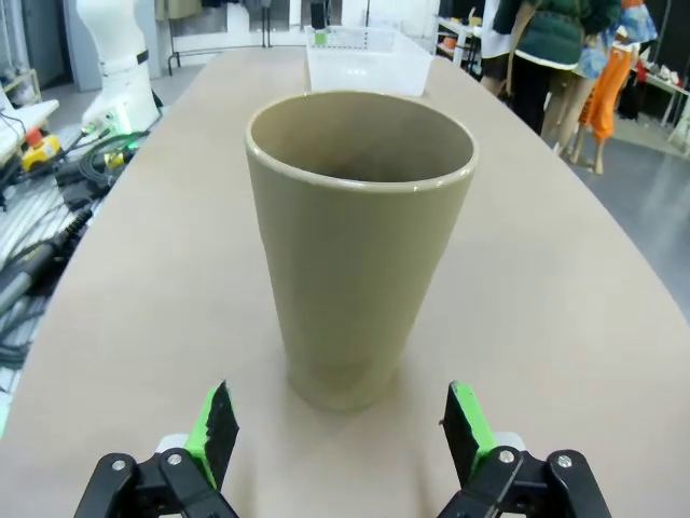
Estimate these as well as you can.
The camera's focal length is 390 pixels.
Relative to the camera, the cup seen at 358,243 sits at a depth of 5 in.
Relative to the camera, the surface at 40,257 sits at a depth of 17 in.
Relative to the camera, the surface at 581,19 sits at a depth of 53 in.
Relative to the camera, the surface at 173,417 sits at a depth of 8 in.
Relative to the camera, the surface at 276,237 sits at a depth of 5 in.
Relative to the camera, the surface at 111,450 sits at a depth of 7 in.
